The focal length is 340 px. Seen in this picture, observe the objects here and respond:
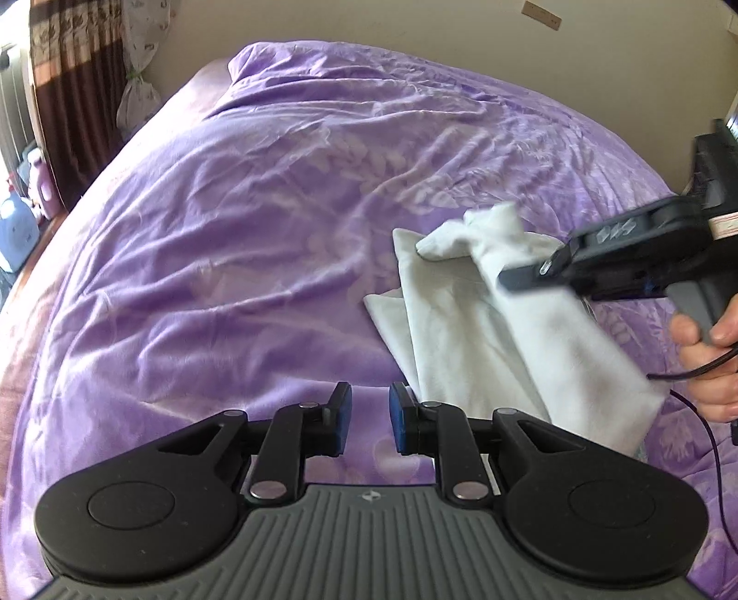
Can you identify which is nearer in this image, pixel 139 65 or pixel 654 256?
pixel 654 256

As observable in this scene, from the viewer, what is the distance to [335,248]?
0.318 meters

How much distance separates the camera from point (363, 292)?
0.300m

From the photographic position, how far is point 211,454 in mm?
68

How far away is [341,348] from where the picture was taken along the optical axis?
257mm

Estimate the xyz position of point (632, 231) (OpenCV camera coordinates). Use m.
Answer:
(0.129, -0.037, 0.130)

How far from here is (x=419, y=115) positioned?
1.703ft

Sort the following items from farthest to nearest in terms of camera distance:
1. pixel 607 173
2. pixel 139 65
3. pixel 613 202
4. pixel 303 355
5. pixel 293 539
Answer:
pixel 139 65 > pixel 607 173 > pixel 613 202 > pixel 303 355 > pixel 293 539

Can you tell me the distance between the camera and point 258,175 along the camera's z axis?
318 mm

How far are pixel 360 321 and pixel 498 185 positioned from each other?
1.107ft

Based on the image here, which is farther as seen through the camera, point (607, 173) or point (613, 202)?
point (607, 173)

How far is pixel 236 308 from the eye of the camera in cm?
23.7

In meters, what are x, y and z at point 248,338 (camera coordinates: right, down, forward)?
(-0.085, 0.021, 0.229)

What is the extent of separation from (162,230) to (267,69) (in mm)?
507

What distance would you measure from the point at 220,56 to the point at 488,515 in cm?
192.4

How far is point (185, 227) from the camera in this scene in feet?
0.850

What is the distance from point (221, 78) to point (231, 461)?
1035 millimetres

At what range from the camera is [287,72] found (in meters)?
0.538

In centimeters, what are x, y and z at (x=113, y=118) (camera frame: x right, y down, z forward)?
(-119.1, -87.6, 107.1)

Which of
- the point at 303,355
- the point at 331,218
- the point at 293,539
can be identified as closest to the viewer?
the point at 293,539

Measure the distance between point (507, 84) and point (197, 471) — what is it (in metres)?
1.271

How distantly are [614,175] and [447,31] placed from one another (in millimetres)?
1252

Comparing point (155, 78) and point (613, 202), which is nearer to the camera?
point (613, 202)
